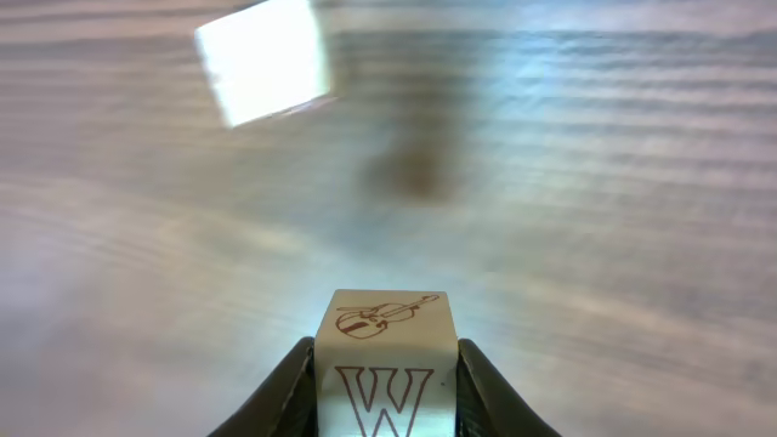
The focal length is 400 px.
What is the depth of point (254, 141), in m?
0.15
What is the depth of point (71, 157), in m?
0.17
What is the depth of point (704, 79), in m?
0.13
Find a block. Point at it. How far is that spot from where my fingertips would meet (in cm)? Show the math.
Where the fingertips would meet: at (384, 361), depth ≈ 9.5 cm
Block: at (386, 346), depth ≈ 8.0 cm
Forward = object depth − fingertip depth = 8.0 − 9.5 = -1.5 cm
Right of the fingertips ≈ 0.1 cm
Down from the fingertips ≈ -0.8 cm
Total distance = √(forward² + right² + down²) = √((-1.5)² + 0.1² + (-0.8)²) = 1.7 cm
